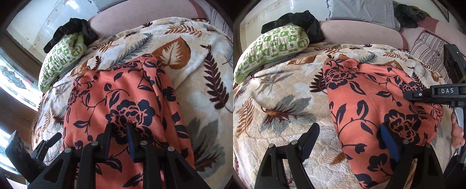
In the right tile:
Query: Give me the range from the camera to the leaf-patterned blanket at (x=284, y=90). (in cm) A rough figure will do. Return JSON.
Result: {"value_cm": 20}
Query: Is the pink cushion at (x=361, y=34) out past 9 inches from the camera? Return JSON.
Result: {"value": true}
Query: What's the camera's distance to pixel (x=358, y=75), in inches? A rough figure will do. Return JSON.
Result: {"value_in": 7}
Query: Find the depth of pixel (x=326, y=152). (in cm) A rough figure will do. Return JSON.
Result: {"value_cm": 12}
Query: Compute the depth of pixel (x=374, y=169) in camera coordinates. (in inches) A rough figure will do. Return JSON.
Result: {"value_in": 3}
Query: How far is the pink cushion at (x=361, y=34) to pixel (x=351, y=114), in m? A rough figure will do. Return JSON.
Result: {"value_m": 0.55}
